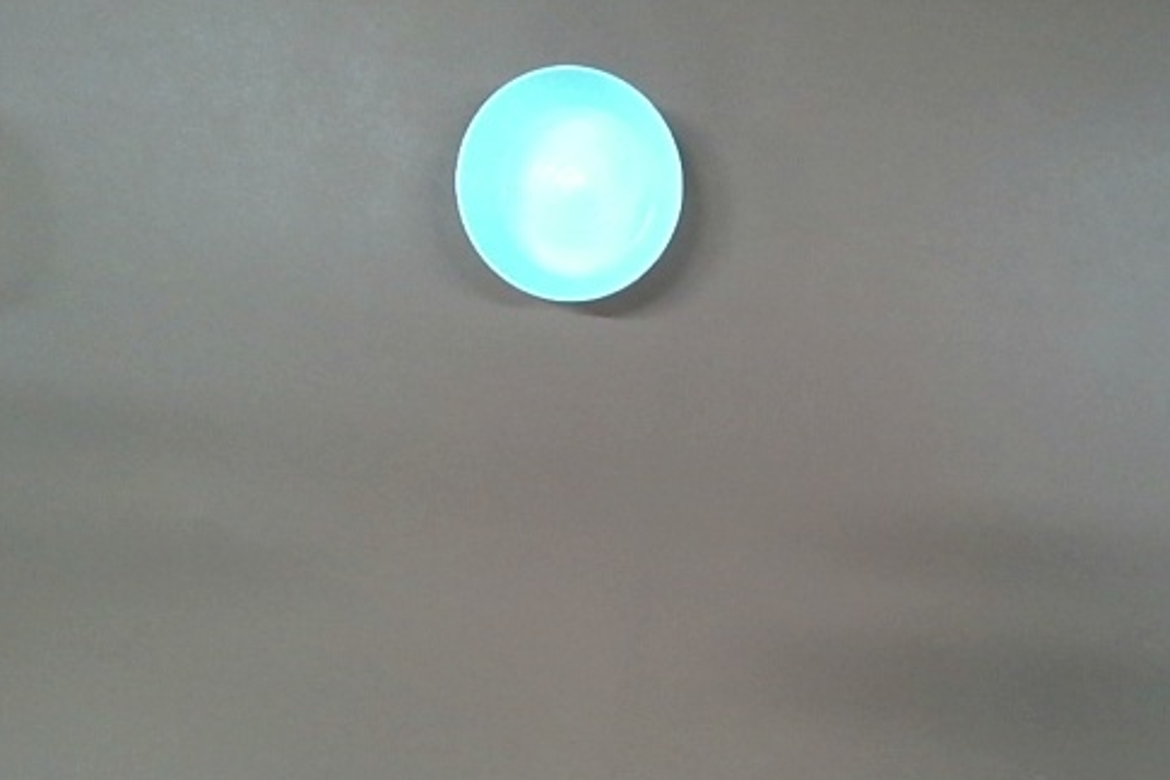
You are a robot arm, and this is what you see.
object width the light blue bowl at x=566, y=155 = 5 in.
